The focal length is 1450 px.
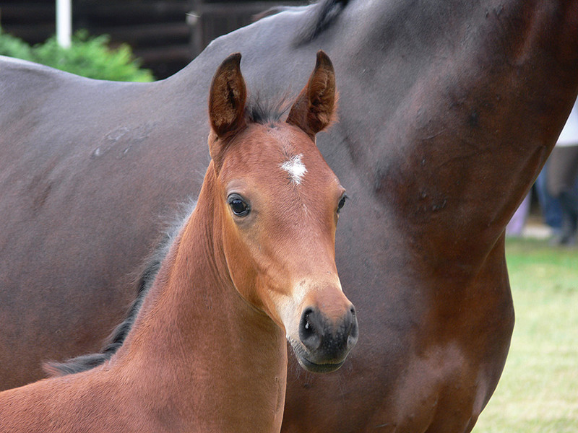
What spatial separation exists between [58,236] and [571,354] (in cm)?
724

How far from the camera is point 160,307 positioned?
4320mm

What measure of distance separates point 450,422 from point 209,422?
3.56 feet

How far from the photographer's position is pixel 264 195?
3.77 meters

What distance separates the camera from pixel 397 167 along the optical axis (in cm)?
477

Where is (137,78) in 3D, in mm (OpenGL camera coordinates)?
(-1399, 1279, -13406)

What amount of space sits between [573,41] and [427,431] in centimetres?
136

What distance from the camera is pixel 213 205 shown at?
166 inches

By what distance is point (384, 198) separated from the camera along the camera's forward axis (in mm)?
4770

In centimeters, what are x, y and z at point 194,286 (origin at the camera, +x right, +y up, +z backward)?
(-27, -20, -421)

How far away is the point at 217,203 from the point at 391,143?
2.91 feet

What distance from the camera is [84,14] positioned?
21469 millimetres

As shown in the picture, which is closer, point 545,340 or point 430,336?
point 430,336

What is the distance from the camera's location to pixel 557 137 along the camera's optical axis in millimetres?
4797

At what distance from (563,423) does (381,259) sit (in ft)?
14.6

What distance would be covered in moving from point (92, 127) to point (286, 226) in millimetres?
2239

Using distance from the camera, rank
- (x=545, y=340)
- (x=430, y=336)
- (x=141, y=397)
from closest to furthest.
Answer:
(x=141, y=397), (x=430, y=336), (x=545, y=340)

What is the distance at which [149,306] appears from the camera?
440 cm

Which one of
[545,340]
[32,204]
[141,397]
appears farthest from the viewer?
[545,340]

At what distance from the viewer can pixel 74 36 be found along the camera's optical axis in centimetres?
1766

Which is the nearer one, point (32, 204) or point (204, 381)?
point (204, 381)

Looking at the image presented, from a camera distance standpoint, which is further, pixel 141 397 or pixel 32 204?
pixel 32 204

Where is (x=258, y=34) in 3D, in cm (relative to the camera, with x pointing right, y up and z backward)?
(-12, 70, -560)
